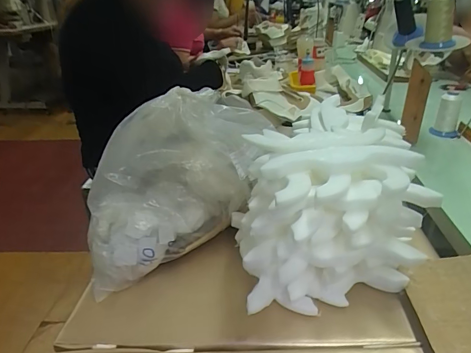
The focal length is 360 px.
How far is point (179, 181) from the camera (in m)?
0.501
